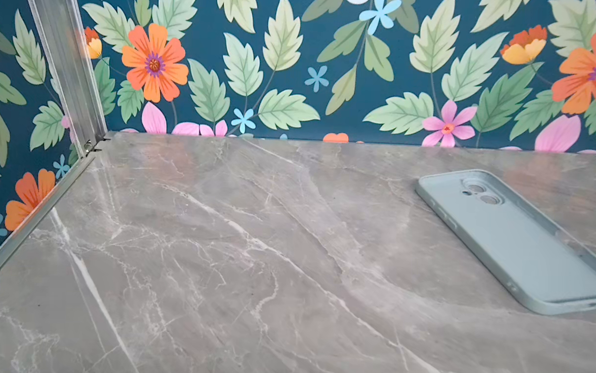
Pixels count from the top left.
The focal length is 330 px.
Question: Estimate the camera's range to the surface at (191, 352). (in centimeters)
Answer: The depth is 19.4 cm.

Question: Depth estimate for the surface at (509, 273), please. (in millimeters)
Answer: The camera is 287 mm from the surface at (509, 273).

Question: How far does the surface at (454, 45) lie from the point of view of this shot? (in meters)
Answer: Estimated at 0.431 m.

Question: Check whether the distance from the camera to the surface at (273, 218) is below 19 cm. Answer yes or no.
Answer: no

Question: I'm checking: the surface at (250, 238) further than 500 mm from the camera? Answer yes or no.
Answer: no

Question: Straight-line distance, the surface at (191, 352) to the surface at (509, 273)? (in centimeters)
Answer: Best guess: 24.5 cm.

